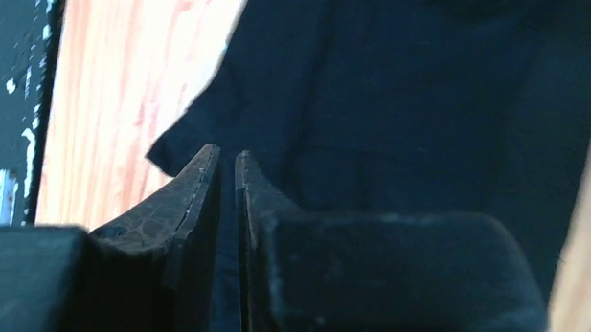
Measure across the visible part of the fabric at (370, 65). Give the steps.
Physical size: about 20.3 cm
Edges: (238, 23), (590, 136)
Size in pixels = sqrt((590 - 238)^2 + (136 - 23)^2) = 370 px
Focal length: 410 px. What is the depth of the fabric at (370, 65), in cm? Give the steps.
Distance = focal length * physical size / size in pixels = 410 * 20.3 / 370 = 22.5 cm
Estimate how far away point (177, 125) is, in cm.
25.0
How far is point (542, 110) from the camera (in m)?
0.220
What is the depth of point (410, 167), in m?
0.231
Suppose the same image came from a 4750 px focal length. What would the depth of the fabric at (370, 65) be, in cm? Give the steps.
Distance = focal length * physical size / size in pixels = 4750 * 20.3 / 370 = 260.6 cm
